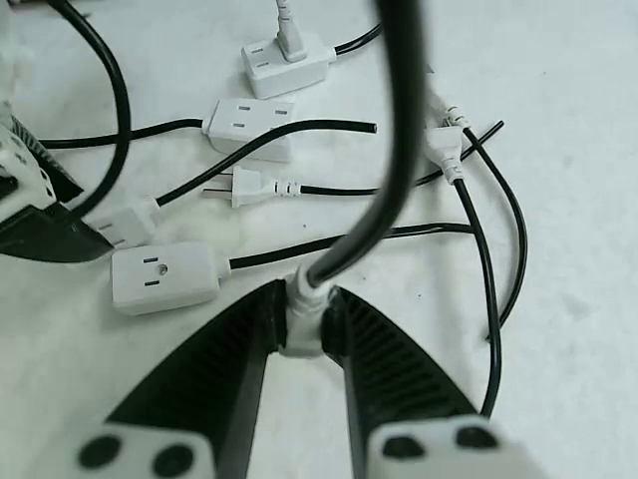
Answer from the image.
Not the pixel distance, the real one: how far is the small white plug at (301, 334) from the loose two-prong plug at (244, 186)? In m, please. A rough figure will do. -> 0.13 m or so.
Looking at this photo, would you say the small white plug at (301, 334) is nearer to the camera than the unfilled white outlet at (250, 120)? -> yes
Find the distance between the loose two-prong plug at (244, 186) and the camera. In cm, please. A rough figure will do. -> It's 24 cm away.
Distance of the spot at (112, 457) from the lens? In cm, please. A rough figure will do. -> The spot at (112, 457) sits about 7 cm away.
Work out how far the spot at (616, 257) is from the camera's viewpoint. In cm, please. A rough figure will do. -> Estimated at 23 cm.
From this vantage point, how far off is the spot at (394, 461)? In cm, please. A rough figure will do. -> I'd estimate 7 cm.
